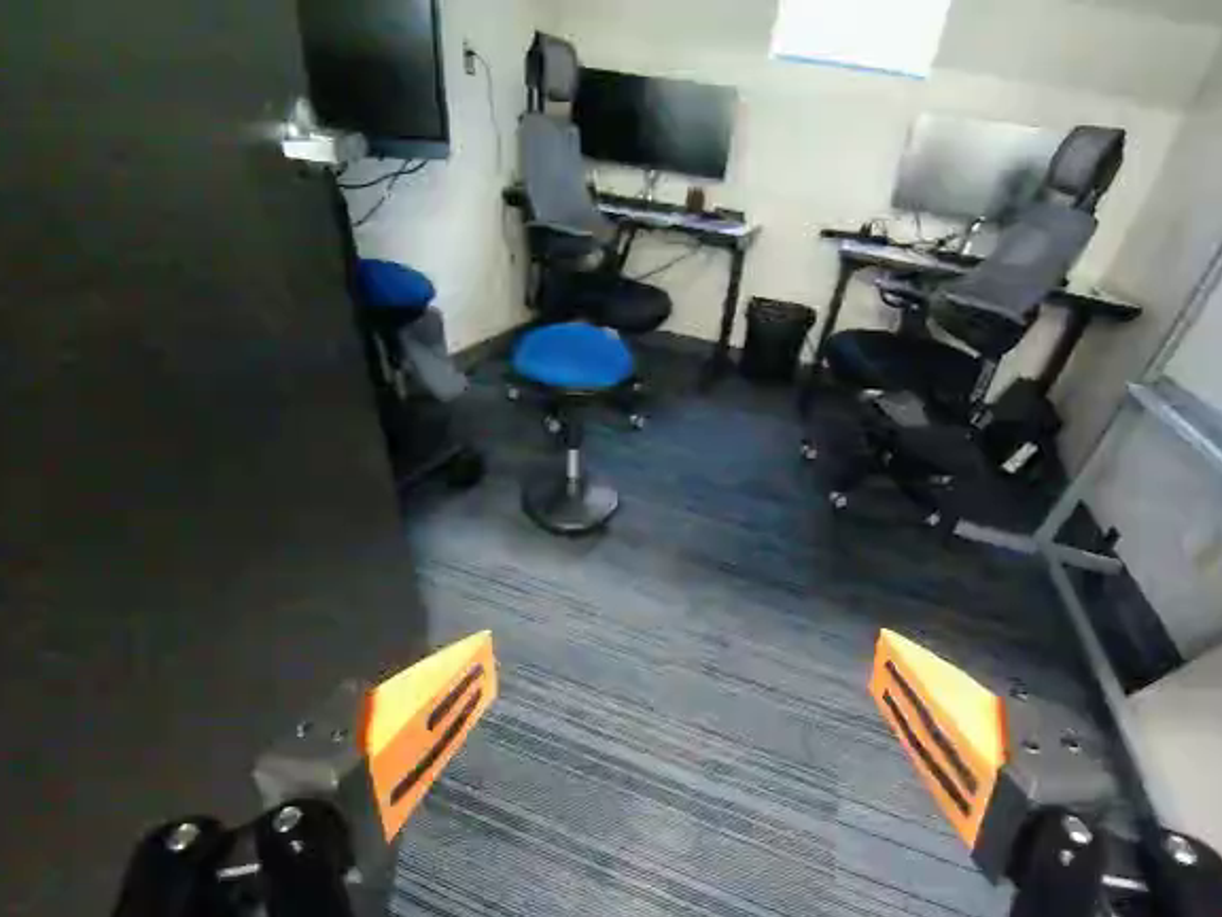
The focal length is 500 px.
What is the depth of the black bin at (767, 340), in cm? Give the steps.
True size ≈ 30.5 cm
Edges: (745, 338), (800, 345)
Size in pixels = √((800 - 745)² + (345 - 338)²) = 55 px
Depth = focal length · true size / size in pixels = 500 · 30.5 / 55 = 277.3 cm
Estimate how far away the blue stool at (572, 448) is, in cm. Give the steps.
True size ≈ 60.9 cm
Edges: (572, 323), (572, 535)
Size in pixels = 535 - 323 = 212 px
Depth = focal length · true size / size in pixels = 500 · 60.9 / 212 = 143.6 cm
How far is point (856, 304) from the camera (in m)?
2.763
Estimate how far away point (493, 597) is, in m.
1.366
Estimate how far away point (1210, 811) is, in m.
0.976
